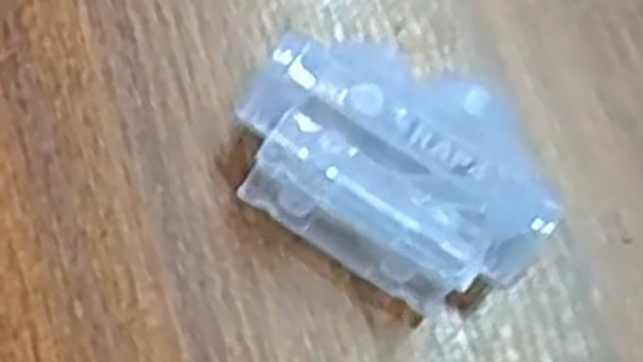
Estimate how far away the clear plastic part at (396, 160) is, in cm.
25.9
